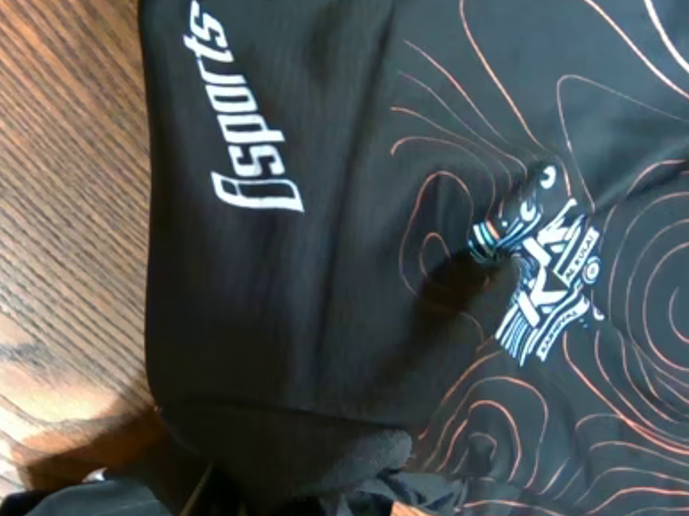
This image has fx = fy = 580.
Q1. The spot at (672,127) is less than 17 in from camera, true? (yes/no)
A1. yes

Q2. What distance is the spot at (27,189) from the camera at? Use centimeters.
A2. 15.5 cm

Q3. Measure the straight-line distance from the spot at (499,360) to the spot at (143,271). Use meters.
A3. 0.130 m

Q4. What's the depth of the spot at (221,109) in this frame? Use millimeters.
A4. 159 mm

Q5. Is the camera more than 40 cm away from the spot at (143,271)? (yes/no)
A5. no

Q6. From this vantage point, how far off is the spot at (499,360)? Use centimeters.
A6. 21.9 cm

